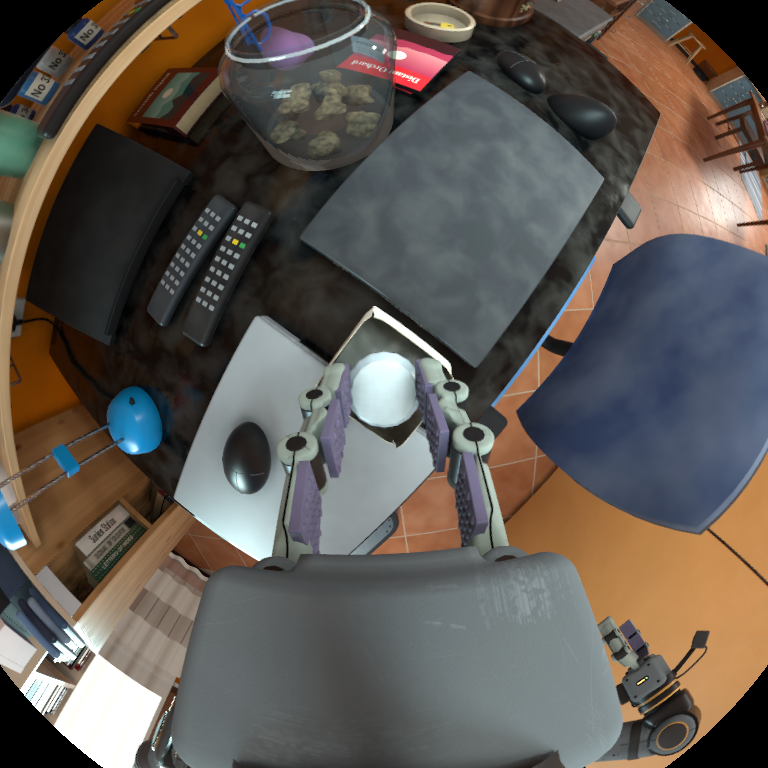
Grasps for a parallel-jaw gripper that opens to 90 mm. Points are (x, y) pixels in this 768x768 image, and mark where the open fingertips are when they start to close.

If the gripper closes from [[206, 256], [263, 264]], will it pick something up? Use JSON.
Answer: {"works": false, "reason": "blocked"}

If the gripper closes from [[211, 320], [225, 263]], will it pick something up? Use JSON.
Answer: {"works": false, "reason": "too_narrow"}

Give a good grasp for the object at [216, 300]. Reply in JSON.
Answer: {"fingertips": [[201, 275], [258, 263]]}

